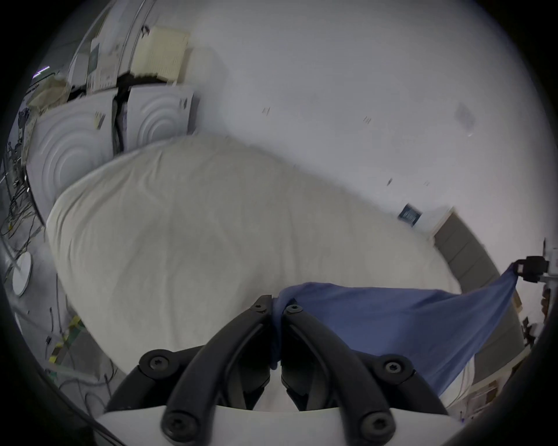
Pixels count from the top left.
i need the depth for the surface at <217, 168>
636 millimeters.
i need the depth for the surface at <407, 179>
888 millimeters.
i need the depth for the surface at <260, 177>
683 millimeters.
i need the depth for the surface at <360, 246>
549 millimeters.
